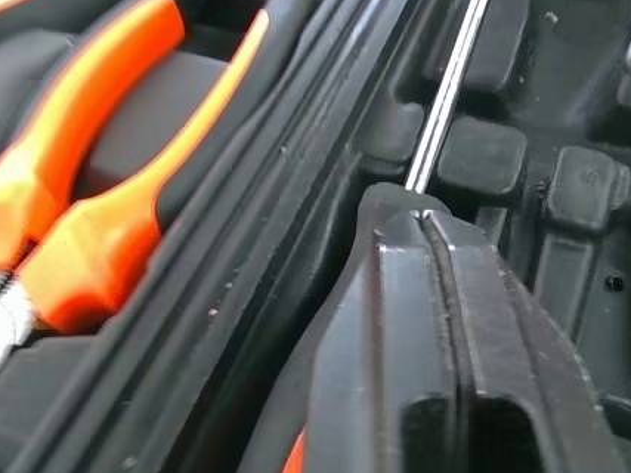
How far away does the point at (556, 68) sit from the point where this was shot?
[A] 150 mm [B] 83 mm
A
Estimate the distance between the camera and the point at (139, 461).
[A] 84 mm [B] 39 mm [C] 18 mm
A
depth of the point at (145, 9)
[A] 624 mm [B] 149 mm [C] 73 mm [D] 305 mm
B
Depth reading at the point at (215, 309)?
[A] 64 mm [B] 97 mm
B
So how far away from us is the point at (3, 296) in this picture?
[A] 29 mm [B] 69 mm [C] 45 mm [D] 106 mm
D
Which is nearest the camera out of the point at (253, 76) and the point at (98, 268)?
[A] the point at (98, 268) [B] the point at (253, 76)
A
